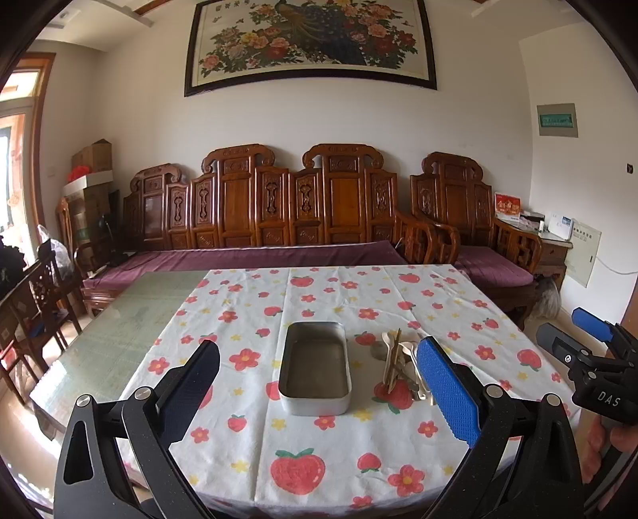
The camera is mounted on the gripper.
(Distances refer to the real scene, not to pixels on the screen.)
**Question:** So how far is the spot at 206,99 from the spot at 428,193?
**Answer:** Close to 1.698 metres.

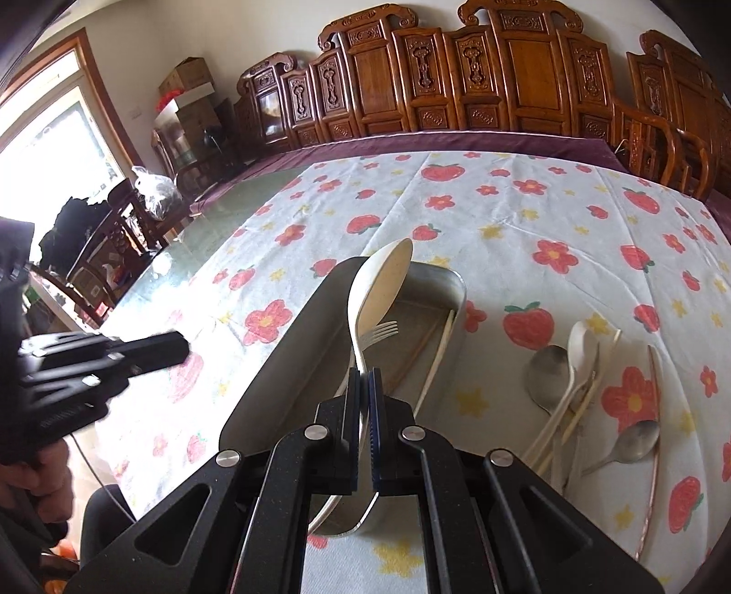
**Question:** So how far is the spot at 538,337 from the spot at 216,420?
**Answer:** Close to 0.317 metres.

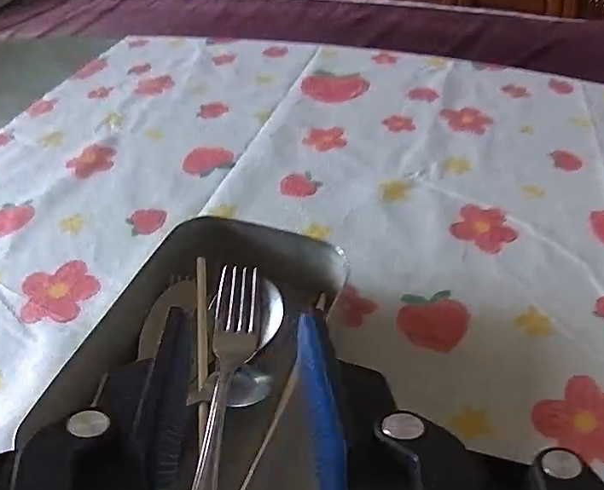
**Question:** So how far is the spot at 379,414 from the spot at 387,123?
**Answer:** Close to 0.478 metres.

